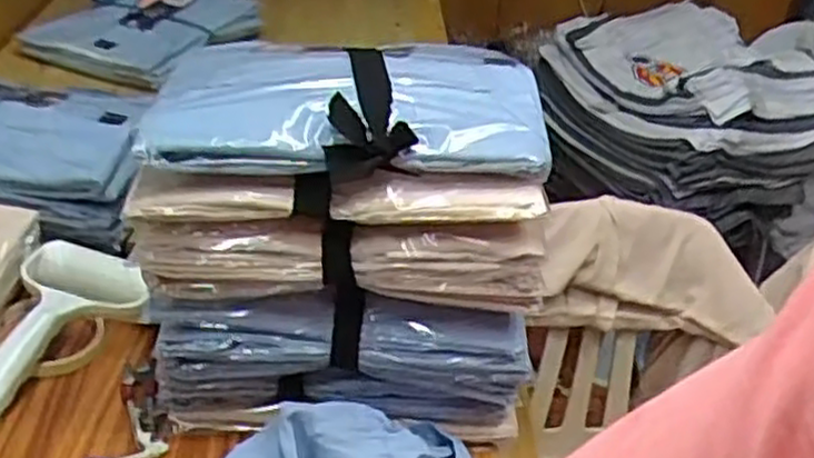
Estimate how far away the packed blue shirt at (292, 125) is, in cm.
55.8
